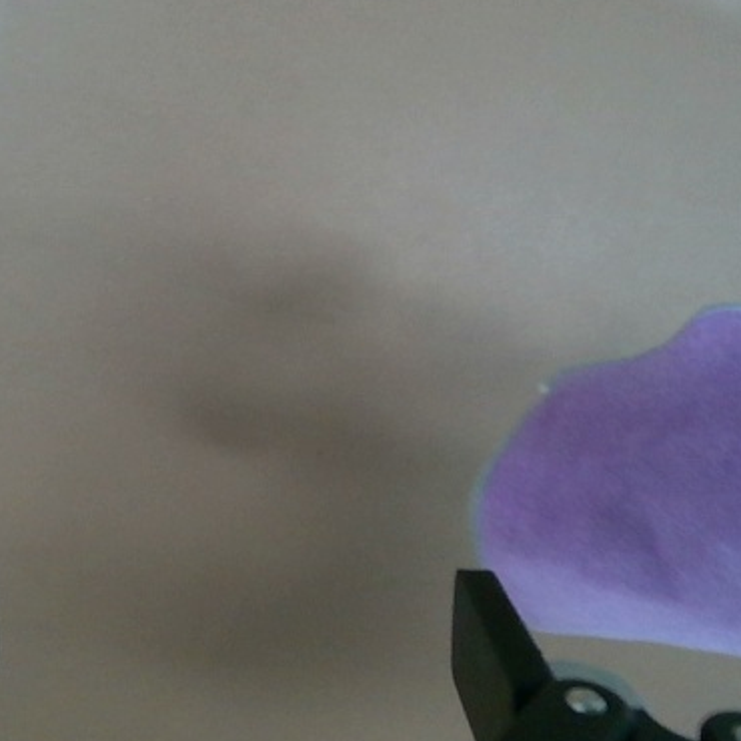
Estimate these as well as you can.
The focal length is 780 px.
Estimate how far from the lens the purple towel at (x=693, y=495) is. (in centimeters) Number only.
26.0
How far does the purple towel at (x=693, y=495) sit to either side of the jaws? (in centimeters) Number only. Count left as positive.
-15.1
